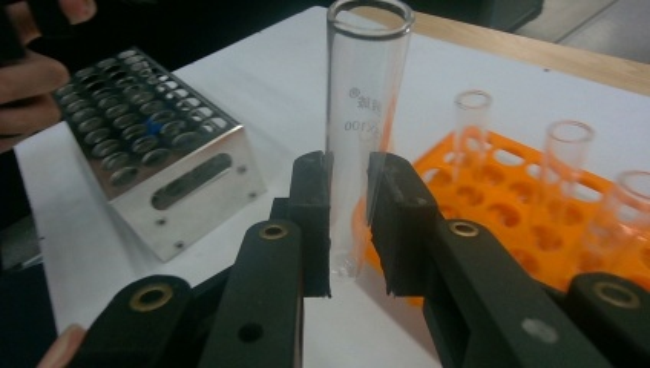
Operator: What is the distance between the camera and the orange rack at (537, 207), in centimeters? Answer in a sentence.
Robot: Seen from the camera, the orange rack at (537, 207) lies at a depth of 18.8 cm.
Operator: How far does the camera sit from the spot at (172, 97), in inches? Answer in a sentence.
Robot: The distance between the lens and the spot at (172, 97) is 11.2 in.
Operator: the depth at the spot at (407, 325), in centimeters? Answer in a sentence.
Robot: The estimated depth of the spot at (407, 325) from the camera is 20.2 cm.
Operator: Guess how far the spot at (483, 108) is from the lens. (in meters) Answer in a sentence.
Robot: The camera is separated from the spot at (483, 108) by 0.154 m.
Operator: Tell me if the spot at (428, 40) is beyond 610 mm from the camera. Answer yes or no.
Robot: no
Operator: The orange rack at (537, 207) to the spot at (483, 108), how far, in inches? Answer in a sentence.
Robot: The vector from the orange rack at (537, 207) to the spot at (483, 108) has a length of 3.0 in.
